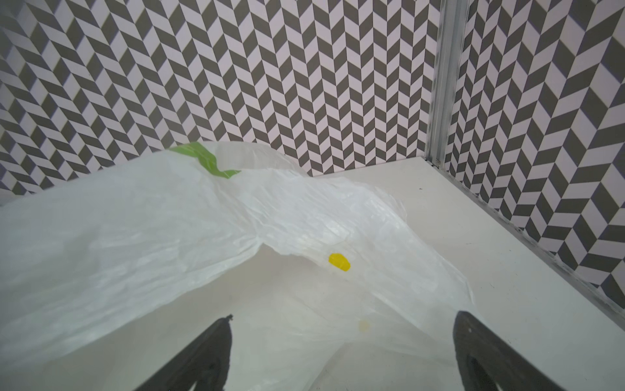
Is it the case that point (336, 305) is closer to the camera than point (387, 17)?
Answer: Yes.
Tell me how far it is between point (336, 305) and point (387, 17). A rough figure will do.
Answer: 432 mm.
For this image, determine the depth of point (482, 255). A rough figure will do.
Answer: 254 mm.
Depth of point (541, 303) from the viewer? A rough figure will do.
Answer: 206 mm.
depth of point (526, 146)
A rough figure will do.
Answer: 291 mm.
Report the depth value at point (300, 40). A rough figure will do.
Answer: 370 mm.
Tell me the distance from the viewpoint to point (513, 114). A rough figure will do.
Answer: 300 mm.
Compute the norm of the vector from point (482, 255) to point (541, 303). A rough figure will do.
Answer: 61 mm.
